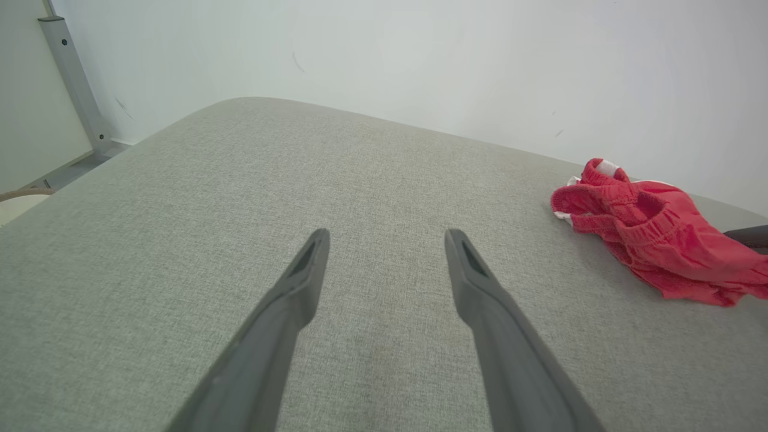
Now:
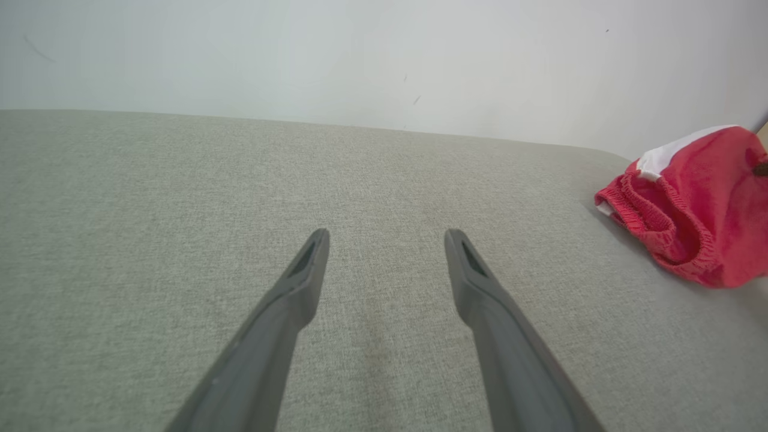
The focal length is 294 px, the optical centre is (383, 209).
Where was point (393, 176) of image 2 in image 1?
[549, 185]
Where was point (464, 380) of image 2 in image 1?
[598, 318]
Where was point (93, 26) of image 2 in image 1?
[334, 48]
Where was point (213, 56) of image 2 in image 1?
[406, 77]
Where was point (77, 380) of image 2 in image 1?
[383, 243]
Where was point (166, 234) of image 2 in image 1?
[409, 187]
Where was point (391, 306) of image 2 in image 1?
[550, 262]
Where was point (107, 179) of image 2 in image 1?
[367, 150]
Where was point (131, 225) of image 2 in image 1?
[390, 178]
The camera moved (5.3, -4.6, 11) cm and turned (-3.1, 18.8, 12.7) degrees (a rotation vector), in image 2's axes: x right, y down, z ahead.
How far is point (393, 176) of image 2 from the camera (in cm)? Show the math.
Same point in image 1: (549, 185)
Lens distortion: small
Corrected for the turn = (549, 185) rotated by (3.1, -18.8, -12.7) degrees = (430, 150)
Shift in x = 430 − 393 = 37 px
Pixels from centre = 430 − 383 = 47 px
Depth = (focal length × move right − pixels from centre × move ahead) / shift = (294 × 5.3 − 47 × 11) / 37 = (1558.2 − 517) / 37 = 1041.2 / 37 = 28.1 cm
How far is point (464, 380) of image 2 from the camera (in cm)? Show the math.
Same point in image 1: (598, 318)
Lens distortion: small
Corrected for the turn = (598, 318) rotated by (3.1, -18.8, -12.7) degrees = (487, 253)
Shift in y = 253 − 380 = -127 px
Pixels from centre = 253 − 209 = 44 px
Depth = (focal length × move down − pixels from centre × move ahead) / shift = (294 × (-4.6) − 44 × 11) / (-127) = (-1352.4 − 484) / (-127) = -1836.4 / (-127) = 14.5 cm
